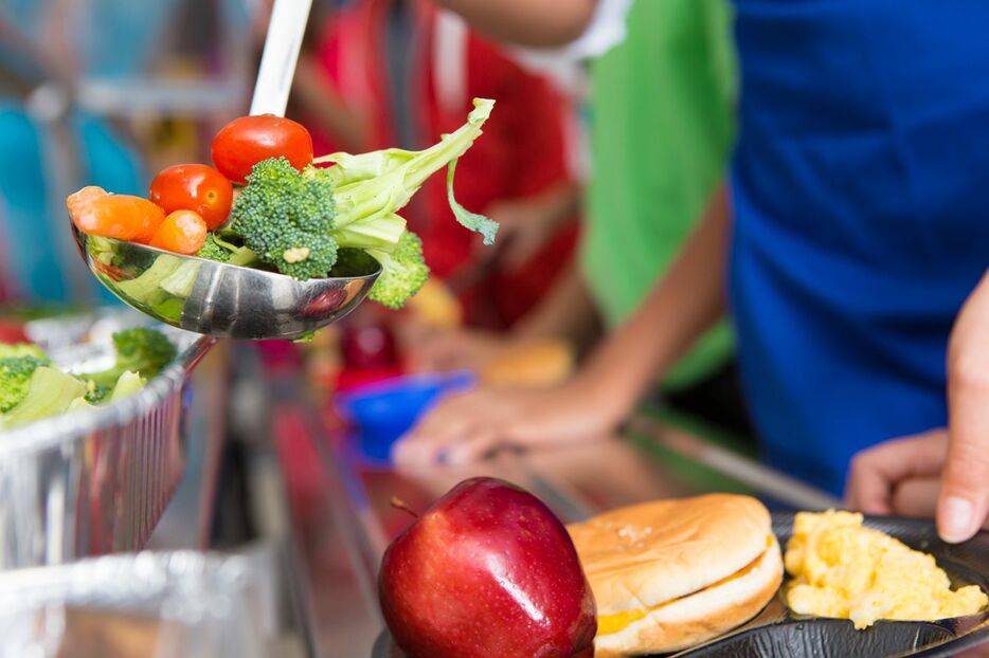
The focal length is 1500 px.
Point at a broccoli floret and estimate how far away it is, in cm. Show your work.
Location: (287, 219)
Edge pixels: (258, 163), (318, 277)
Size in the image = sqrt((318 - 258)^2 + (277 - 163)^2) = 129 px
Actual size: about 4.3 cm
Depth = focal length * actual size / size in the image = 1500 * 4.3 / 129 = 50.0 cm
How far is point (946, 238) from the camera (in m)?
0.863
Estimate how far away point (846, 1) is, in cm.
86.0
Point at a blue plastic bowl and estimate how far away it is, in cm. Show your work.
Location: (396, 406)
Edge pixels: (355, 425), (469, 372)
Size in the image = sqrt((469 - 355)^2 + (425 - 372)^2) = 126 px
Actual size: about 9.7 cm
Depth = focal length * actual size / size in the image = 1500 * 9.7 / 126 = 115.5 cm
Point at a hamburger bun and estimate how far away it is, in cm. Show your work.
Location: (531, 365)
Edge pixels: (481, 376), (573, 357)
Size in the image = sqrt((573 - 481)^2 + (376 - 357)^2) = 94 px
Actual size: about 8.2 cm
Depth = focal length * actual size / size in the image = 1500 * 8.2 / 94 = 130.9 cm
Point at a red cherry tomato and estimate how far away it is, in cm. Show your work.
Location: (259, 144)
Edge pixels: (213, 151), (310, 136)
Size in the image = sqrt((310 - 213)^2 + (151 - 136)^2) = 98 px
Actual size: about 3.4 cm
Depth = focal length * actual size / size in the image = 1500 * 3.4 / 98 = 52.0 cm
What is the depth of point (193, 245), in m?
0.493
